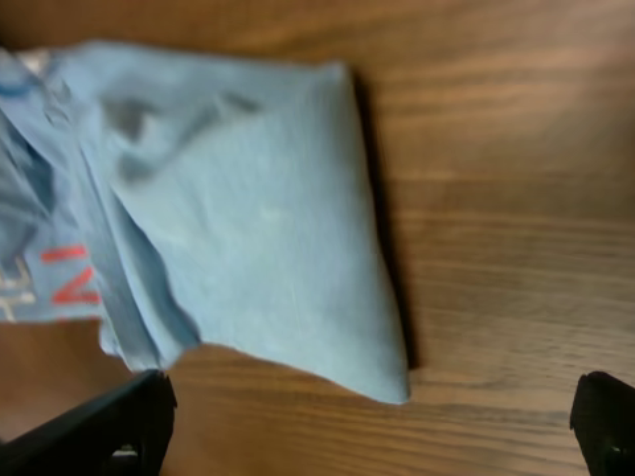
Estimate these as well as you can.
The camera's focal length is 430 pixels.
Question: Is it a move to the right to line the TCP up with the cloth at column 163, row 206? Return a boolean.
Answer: false

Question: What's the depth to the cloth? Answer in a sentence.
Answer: Measured from the camera, the cloth is 19.8 centimetres away.

